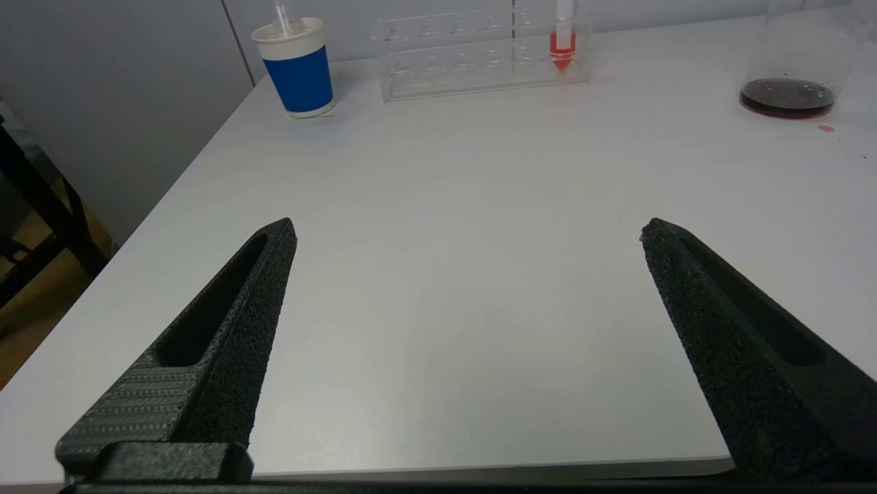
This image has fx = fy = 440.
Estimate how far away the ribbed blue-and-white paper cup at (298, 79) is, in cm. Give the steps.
Physical size ≈ 9.0 cm
Opposite edges: (289, 36), (306, 117)
Apparent size = √((306 - 289)² + (117 - 36)²) = 83 px
Depth = focal length · physical size / apparent size = 440 · 9.0 / 83 = 47.7 cm
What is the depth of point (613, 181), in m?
0.359
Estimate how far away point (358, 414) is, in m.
0.230
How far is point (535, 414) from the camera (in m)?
0.219
